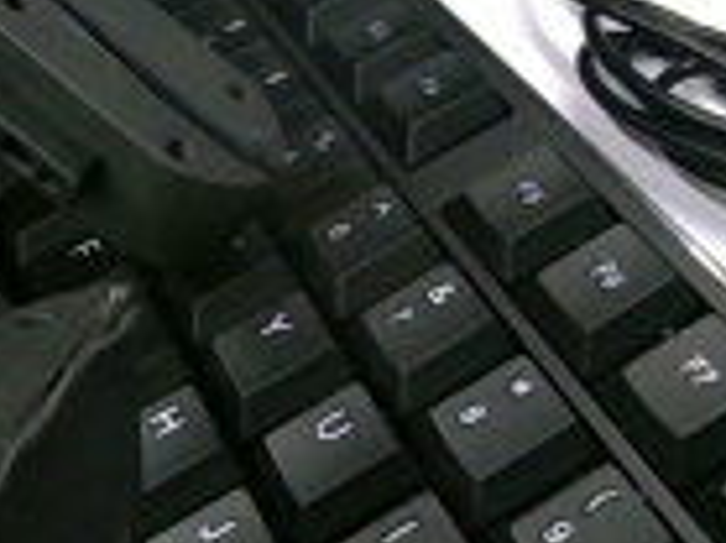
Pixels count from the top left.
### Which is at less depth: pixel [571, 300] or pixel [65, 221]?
Pixel [571, 300].

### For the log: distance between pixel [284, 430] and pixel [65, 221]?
Roughly 60 millimetres.

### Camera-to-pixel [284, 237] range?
Roughly 170 millimetres.

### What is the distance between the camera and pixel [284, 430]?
Roughly 144 millimetres.

